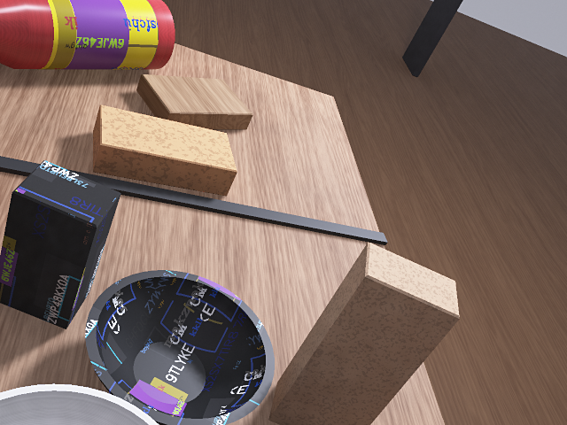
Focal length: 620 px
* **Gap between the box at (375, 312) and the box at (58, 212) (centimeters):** 10.1
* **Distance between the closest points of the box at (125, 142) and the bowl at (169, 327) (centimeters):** 10.0
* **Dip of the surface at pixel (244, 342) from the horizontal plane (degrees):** 50
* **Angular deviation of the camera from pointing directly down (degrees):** 57
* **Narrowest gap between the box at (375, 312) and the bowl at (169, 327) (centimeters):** 0.8
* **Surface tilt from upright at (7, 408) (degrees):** 5
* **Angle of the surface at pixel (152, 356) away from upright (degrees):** 90
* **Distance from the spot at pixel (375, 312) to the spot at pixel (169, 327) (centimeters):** 10.6
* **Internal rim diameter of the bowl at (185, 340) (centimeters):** 7.6
